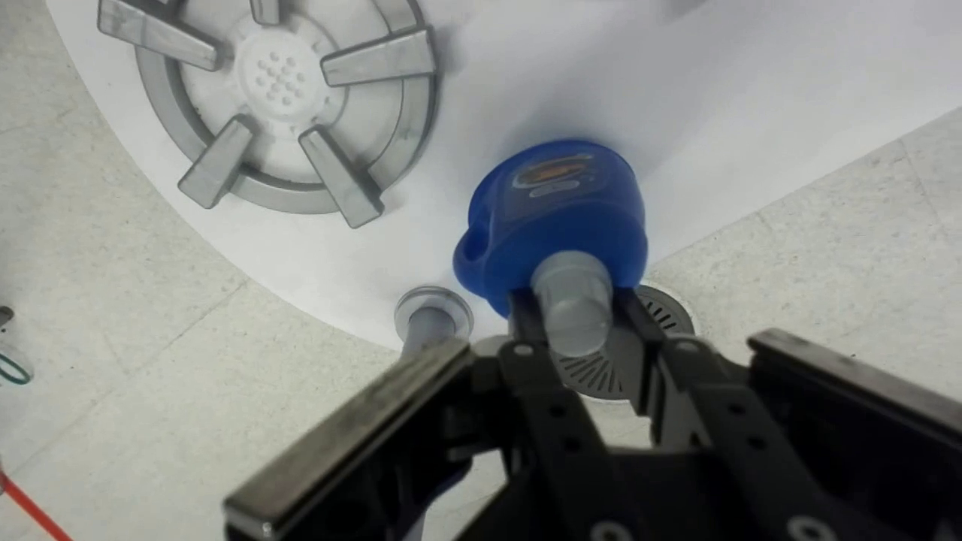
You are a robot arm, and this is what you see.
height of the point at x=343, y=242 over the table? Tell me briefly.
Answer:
Its height is 0 millimetres.
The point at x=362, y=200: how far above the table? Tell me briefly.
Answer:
Its height is 16 millimetres.
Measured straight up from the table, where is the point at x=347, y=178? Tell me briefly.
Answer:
Its height is 16 millimetres.
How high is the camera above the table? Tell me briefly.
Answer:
The camera is at 243 millimetres.
